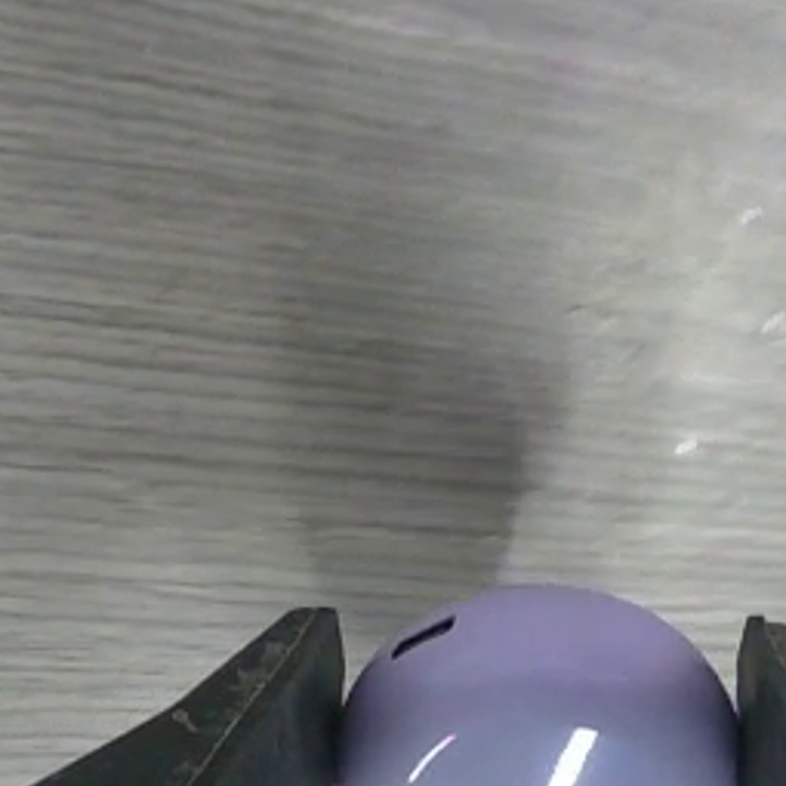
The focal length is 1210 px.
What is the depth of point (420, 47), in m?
0.151
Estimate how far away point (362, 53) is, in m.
0.149
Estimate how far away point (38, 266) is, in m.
0.149
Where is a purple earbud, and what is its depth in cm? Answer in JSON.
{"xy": [534, 778], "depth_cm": 13.3}
